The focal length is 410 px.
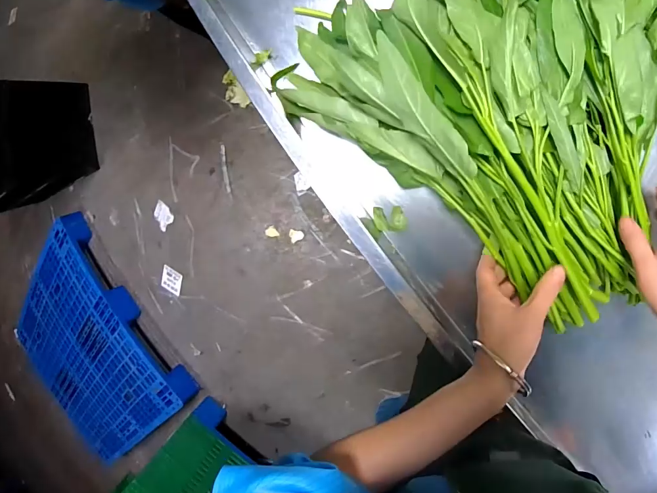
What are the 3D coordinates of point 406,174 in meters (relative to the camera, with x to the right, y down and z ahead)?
(0.075, -0.070, 0.384)

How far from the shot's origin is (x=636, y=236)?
0.28 meters

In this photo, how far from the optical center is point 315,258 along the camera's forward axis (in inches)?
52.49

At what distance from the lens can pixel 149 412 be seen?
5.677 ft

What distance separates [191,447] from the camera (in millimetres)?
1480

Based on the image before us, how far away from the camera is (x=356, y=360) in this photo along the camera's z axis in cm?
140.5

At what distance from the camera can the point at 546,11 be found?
0.28 metres

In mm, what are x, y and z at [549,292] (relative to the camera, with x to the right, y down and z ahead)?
(186, 42, 308)

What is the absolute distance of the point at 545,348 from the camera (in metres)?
0.41

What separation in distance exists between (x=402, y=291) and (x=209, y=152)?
1145 millimetres

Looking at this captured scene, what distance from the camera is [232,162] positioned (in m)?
1.35

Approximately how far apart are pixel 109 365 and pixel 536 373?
1.91 m

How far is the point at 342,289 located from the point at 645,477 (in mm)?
1036

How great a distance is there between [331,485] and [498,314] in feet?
0.64

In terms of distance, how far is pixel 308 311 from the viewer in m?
1.41

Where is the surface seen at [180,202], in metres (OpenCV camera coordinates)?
(-0.574, -0.155, 1.472)
